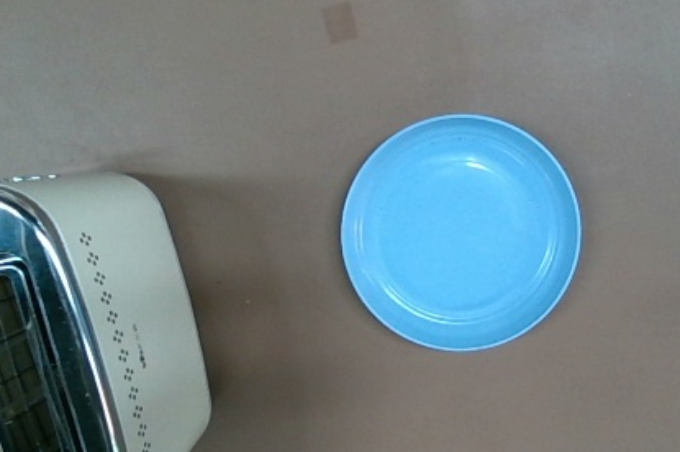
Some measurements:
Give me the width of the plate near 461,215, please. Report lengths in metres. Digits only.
0.200
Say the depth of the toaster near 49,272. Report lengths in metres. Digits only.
0.370
